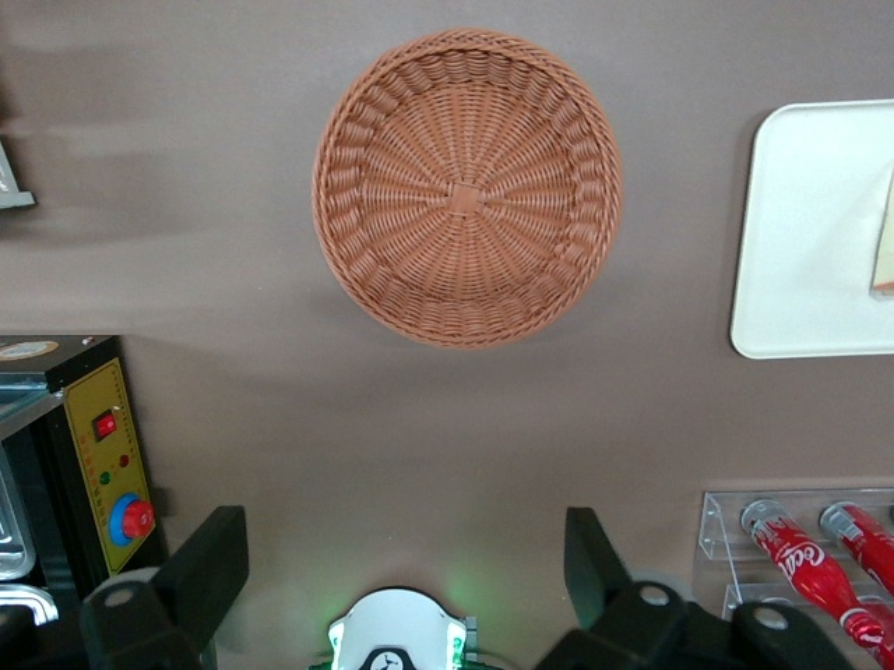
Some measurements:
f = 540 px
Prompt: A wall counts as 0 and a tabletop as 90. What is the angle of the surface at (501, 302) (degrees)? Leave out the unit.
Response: 55

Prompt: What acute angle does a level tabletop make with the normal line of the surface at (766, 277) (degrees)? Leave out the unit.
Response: 90

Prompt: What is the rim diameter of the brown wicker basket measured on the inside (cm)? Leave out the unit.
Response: 28.0

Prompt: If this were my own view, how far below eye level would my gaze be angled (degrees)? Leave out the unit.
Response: 72

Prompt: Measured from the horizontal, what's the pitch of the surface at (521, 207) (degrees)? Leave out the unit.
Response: 1

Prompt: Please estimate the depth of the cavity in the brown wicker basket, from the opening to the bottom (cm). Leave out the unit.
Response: 4.3

